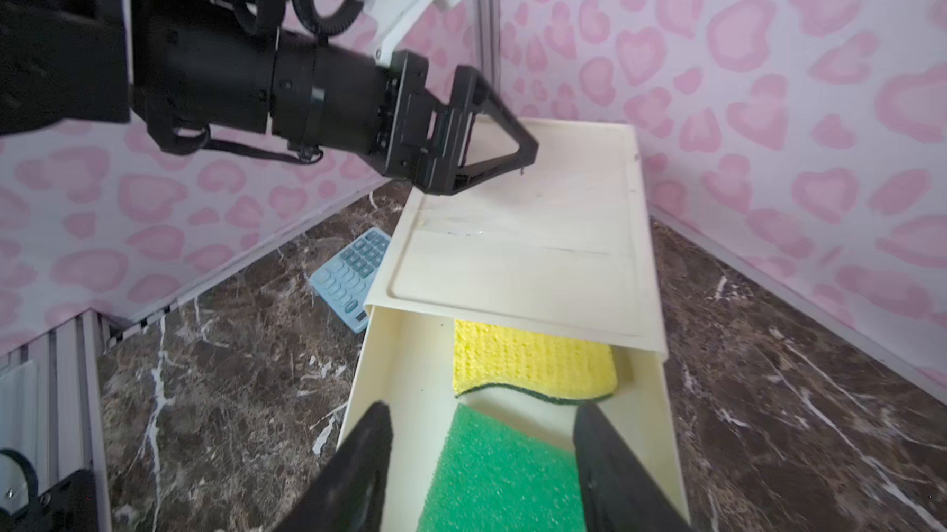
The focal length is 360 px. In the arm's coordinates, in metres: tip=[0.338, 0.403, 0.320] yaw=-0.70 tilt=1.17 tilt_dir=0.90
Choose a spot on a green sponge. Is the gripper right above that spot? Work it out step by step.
Green sponge: at (498, 475)
Going straight down, the gripper lands at: (498, 488)
Error right in the image ≈ 0.000 m
Error up in the image ≈ 0.006 m
Image right, in the arm's axes = (cos(yaw), sin(yaw)) = (cos(-0.70), sin(-0.70)) = (0.765, -0.644)
Image up, in the arm's axes = (-sin(yaw), cos(yaw)) = (0.644, 0.765)
Move = error right × image right + error up × image up = 0.000 × (0.765, -0.644) + 0.006 × (0.644, 0.765) = (0.004, 0.005) m
New position = tip + move = (0.338, 0.403) + (0.004, 0.005) = (0.342, 0.408) m
Length of the move = √(0.004² + 0.005²) = 0.006 m
Lined up (within 0.02 m)? 0.006 < 0.02, so yes
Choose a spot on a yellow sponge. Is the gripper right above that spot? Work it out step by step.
Yellow sponge: at (532, 361)
Going straight down, the gripper lands at: (498, 488)
Error right in the image ≈ 0.025 m
Error up in the image ≈ 0.065 m
Image right, in the arm's axes = (cos(yaw), sin(yaw)) = (cos(-0.70), sin(-0.70)) = (0.765, -0.644)
Image up, in the arm's axes = (-sin(yaw), cos(yaw)) = (0.644, 0.765)
Move = error right × image right + error up × image up = 0.025 × (0.765, -0.644) + 0.065 × (0.644, 0.765) = (0.061, 0.034) m
New position = tip + move = (0.338, 0.403) + (0.061, 0.034) = (0.399, 0.437) m
Length of the move = √(0.061² + 0.034²) = 0.070 m
Lined up (within 0.02 m)? 0.070 ≥ 0.02, so no
